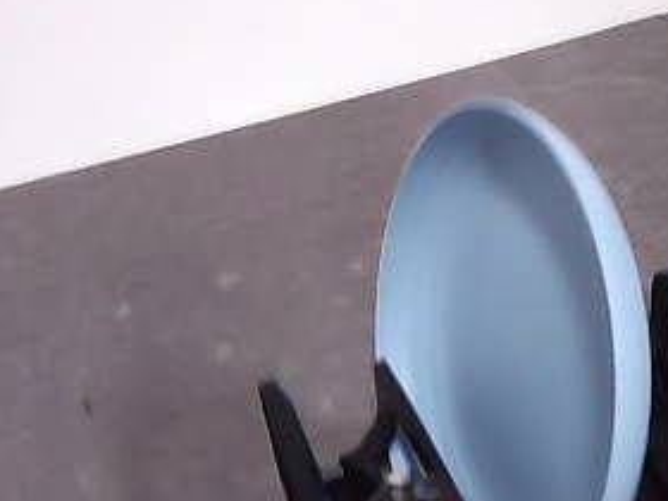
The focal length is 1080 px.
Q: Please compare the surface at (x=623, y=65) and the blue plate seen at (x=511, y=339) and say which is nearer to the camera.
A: blue plate seen at (x=511, y=339)
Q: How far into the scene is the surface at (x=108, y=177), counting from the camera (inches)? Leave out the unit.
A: 31.9
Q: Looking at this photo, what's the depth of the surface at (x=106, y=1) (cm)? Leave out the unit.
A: 78.2
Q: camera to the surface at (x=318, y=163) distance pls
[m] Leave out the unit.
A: 0.776
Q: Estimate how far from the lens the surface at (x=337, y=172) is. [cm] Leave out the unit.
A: 76.2
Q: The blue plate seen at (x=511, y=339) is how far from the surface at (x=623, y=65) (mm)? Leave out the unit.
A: 447
